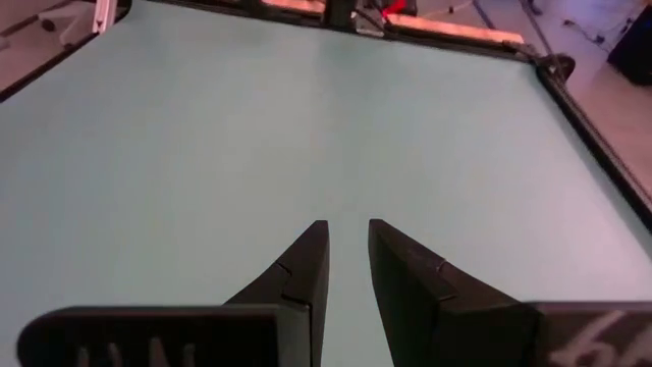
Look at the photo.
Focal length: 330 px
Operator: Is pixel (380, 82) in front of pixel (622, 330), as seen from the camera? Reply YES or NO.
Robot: NO
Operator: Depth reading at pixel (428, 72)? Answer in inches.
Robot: The camera depth at pixel (428, 72) is 21.2 inches.
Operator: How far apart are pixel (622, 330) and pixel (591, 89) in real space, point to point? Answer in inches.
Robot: The Euclidean distance from pixel (622, 330) to pixel (591, 89) measures 128.1 inches.
